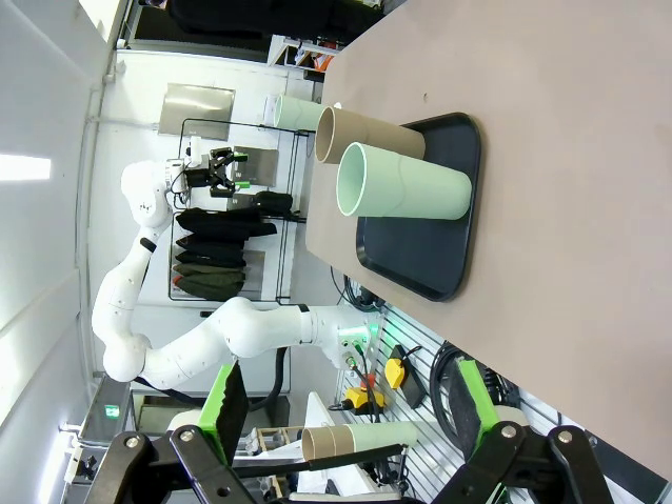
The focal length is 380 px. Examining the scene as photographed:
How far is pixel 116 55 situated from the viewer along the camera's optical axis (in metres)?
3.44

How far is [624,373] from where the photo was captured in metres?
0.25

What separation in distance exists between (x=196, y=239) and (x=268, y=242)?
0.84 meters

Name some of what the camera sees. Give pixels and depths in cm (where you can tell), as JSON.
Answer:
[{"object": "black tray", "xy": [421, 262], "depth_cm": 57.4}, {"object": "brown cup", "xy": [368, 135]}]

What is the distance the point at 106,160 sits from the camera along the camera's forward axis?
3602mm

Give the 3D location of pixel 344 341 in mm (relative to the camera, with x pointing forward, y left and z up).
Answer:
(993, -23, -236)

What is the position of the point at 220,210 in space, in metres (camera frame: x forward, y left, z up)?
(3.904, 1.216, 0.437)

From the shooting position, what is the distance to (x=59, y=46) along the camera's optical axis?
2.15 meters

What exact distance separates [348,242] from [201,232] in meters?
3.21

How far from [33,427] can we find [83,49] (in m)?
3.31

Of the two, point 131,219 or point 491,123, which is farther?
point 131,219

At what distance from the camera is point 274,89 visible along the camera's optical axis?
4074 mm

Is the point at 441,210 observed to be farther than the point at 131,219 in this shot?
No

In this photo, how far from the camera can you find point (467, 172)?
483 mm

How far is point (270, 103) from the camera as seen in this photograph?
13.141 feet

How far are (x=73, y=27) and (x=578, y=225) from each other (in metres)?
3.68

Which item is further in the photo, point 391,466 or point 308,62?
point 308,62

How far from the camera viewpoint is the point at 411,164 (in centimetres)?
43.3
